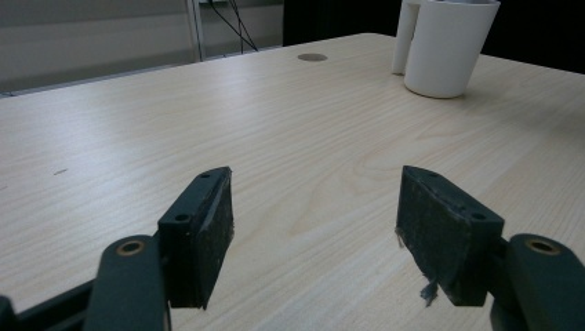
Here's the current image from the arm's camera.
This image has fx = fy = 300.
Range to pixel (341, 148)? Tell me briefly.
24.7 cm.
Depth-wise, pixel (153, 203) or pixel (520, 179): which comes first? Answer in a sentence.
The nearer one is pixel (153, 203).
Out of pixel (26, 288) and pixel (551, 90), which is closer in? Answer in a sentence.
Pixel (26, 288) is closest.
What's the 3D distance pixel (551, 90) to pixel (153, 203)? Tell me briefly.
46.5 cm
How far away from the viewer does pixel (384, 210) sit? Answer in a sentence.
The camera is 18.7 cm from pixel (384, 210).
